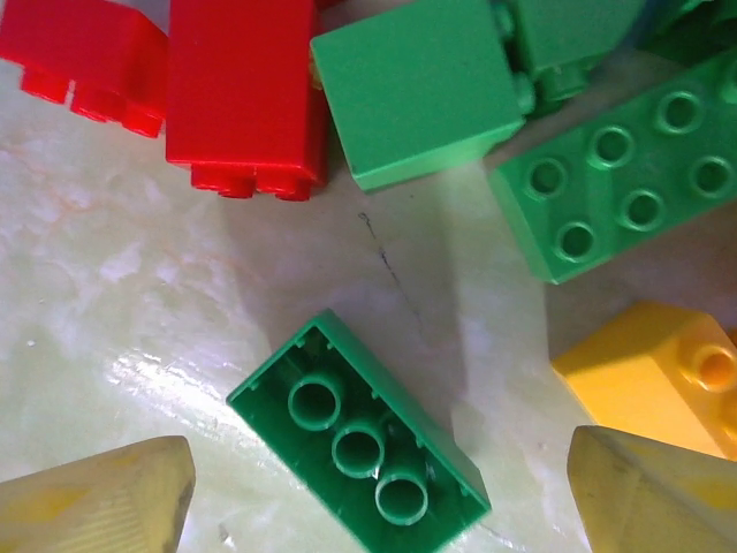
Q: How do I reposition the tool tip sideways and up or down so it's aimed at the yellow-orange brick at (651,373)?
A: right: 6.1 cm and up: 1.1 cm
Q: How far forward is the upside-down green brick at (361,445), measured from the fingertips along where the gripper points?
A: approximately 1.7 cm
Q: From the jaws, how far left or right is the upside-down green brick at (361,445)?
A: left: 0.5 cm
